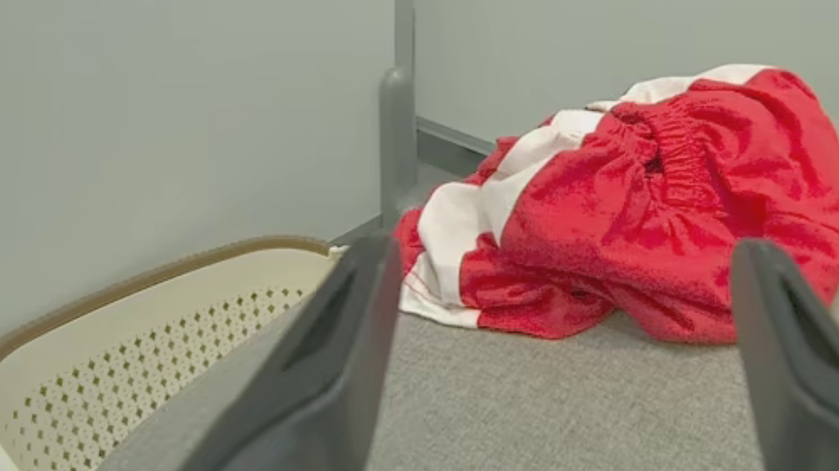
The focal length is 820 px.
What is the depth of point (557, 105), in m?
1.007
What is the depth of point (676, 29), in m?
0.891
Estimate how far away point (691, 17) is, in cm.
87.6
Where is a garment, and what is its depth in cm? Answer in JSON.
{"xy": [594, 222], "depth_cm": 30.3}
